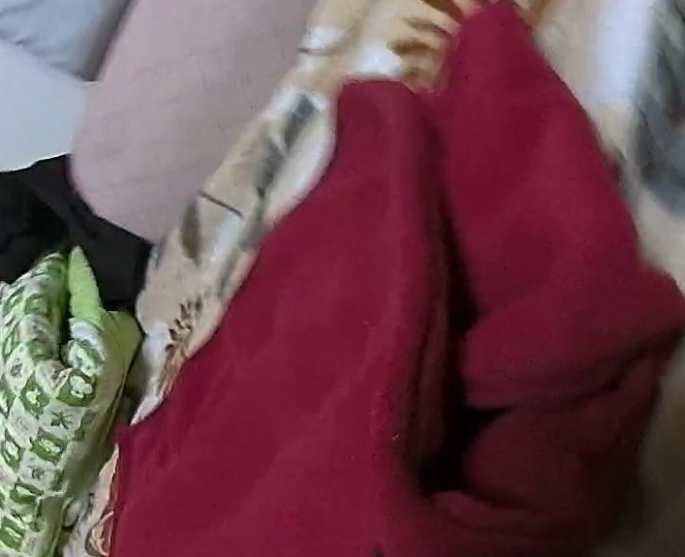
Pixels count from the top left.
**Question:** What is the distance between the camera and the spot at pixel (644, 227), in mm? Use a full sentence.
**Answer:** The spot at pixel (644, 227) sits 133 mm from the camera.

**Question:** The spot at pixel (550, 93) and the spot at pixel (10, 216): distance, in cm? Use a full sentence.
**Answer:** The spot at pixel (550, 93) and the spot at pixel (10, 216) sit about 66.9 cm from each other.

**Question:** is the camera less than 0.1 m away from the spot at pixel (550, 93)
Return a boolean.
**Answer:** false

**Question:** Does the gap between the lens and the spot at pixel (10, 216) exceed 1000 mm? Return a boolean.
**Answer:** false

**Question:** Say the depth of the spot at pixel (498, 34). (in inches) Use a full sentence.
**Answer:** The spot at pixel (498, 34) is at a depth of 6.9 in.

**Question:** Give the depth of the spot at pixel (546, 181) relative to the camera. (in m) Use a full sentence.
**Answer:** Relative to the camera, the spot at pixel (546, 181) sits at a depth of 0.134 m.

